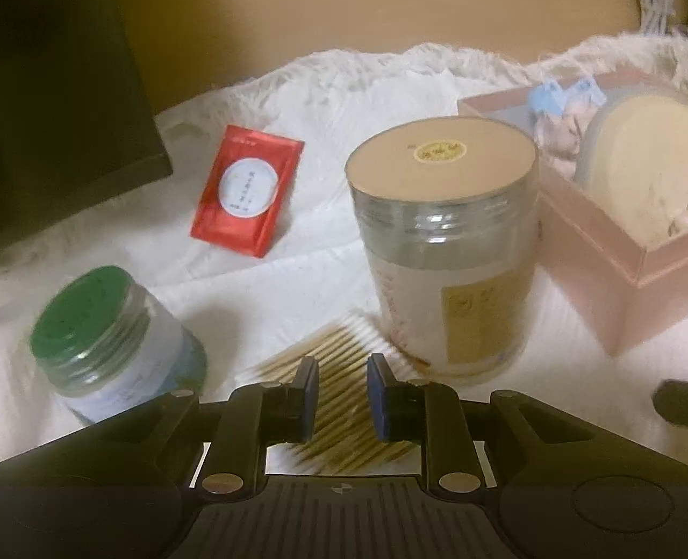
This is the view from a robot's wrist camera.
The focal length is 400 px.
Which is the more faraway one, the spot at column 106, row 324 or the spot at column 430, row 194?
The spot at column 106, row 324
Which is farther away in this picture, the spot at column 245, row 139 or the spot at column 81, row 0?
The spot at column 245, row 139
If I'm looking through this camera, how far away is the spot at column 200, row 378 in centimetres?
Approx. 20.6 cm
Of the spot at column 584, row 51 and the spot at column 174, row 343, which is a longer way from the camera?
The spot at column 584, row 51
